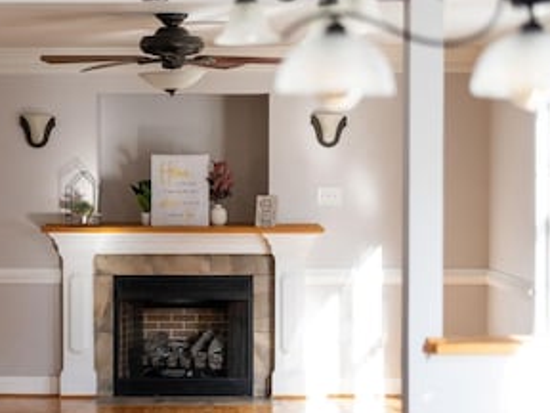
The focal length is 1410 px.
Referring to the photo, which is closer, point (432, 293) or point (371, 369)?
point (432, 293)

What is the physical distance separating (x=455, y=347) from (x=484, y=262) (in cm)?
498

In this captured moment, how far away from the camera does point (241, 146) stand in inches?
394

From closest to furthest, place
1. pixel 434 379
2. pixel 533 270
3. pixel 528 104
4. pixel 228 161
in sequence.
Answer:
pixel 528 104 < pixel 434 379 < pixel 533 270 < pixel 228 161

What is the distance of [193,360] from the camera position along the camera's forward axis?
31.8 ft

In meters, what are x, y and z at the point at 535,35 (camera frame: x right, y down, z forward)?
(0.42, -0.28, 2.35)

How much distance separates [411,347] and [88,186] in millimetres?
4940

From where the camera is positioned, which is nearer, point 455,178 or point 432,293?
point 432,293

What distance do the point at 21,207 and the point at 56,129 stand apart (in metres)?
0.58

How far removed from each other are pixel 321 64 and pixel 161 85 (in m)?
5.75

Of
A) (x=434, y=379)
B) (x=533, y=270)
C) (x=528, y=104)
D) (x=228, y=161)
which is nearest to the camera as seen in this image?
(x=528, y=104)

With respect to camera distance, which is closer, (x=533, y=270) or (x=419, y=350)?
(x=419, y=350)

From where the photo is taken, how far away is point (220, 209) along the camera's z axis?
955cm

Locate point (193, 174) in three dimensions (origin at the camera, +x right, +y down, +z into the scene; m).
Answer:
(-0.55, -0.21, 9.60)

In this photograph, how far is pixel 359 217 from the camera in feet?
31.9

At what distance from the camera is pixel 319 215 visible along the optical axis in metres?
9.70

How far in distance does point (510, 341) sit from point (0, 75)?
5.36m

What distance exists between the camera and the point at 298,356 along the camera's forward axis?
960cm

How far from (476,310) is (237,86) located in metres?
2.26

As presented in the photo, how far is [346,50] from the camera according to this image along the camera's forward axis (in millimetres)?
2392

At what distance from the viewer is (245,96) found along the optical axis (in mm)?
10022

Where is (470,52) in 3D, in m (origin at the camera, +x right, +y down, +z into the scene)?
(1.29, -1.02, 9.56)

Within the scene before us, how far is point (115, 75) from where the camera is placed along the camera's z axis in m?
9.60
